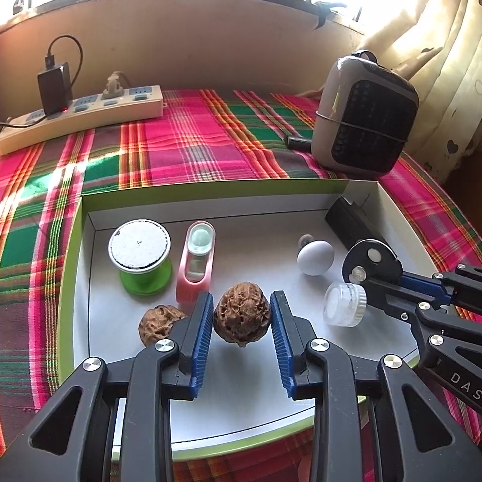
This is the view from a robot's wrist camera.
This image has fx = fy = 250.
In the picture, is moving to the power strip located at (140, 103) from the centre a move towards or away from the left edge?
Answer: towards
If the power strip located at (140, 103) and the walnut located at (243, 313) traded places, would the walnut located at (243, 313) then be on the left or right of the power strip located at (140, 103) in the photo?
Answer: left
If a photographer sorted just the power strip located at (140, 103) and the pink clip located at (195, 268) into near and far layers, would the pink clip located at (195, 268) go in the foreground or the background?
Answer: the foreground
Would a stick that only spans the distance from the camera to the pink clip located at (195, 268) be long enough to touch the power strip located at (140, 103) from the camera?
Answer: no
